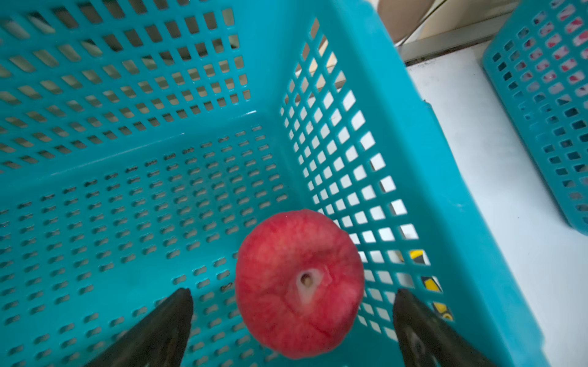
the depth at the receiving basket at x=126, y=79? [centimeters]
About 12 cm
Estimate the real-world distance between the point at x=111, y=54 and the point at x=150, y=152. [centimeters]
About 7 cm
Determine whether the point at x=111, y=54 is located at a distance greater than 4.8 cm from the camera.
Yes
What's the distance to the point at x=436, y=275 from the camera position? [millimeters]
About 81 mm
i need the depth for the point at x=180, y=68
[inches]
About 5 in
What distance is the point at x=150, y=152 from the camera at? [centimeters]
About 17 cm
